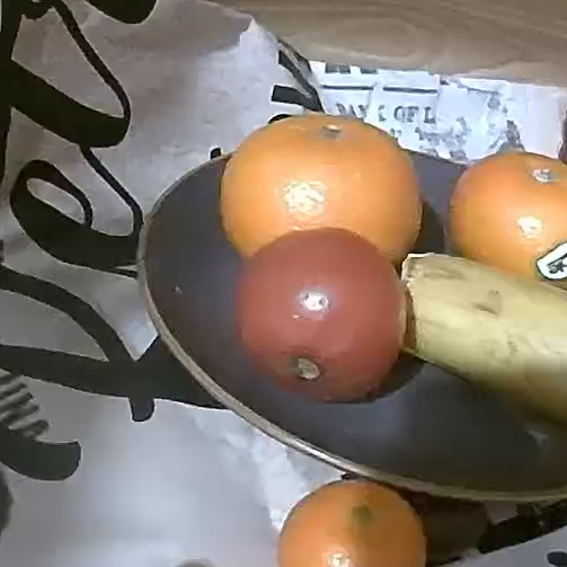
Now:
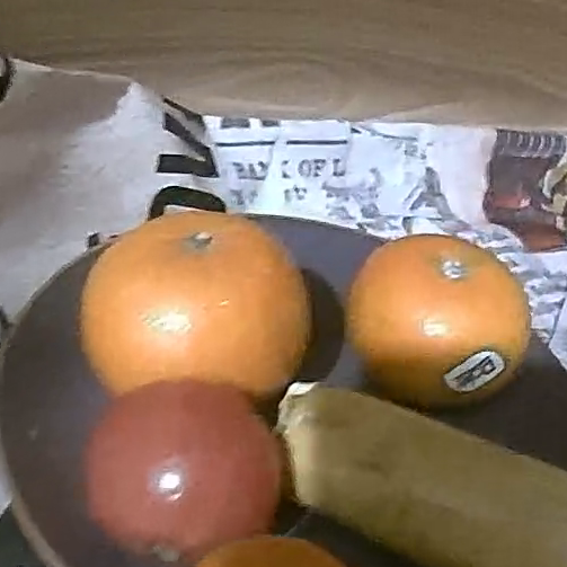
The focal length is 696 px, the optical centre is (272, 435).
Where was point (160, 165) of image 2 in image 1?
[275, 95]
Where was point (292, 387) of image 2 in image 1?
[410, 255]
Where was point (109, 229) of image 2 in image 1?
[231, 144]
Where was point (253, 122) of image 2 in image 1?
[353, 68]
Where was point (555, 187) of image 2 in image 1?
out of view
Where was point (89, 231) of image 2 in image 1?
[212, 146]
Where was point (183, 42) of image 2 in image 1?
out of view
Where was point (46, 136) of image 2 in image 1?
[180, 58]
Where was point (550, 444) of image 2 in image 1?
out of view
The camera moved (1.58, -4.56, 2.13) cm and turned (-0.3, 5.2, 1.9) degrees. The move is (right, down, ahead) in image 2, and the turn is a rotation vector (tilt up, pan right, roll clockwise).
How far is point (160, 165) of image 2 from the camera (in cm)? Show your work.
Same point in image 1: (275, 95)
Lens distortion: too large to triangulate
Estimated depth: about 26.4 cm
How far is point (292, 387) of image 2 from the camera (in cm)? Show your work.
Same point in image 1: (410, 255)
Lens distortion: too large to triangulate
Estimated depth: about 19.1 cm
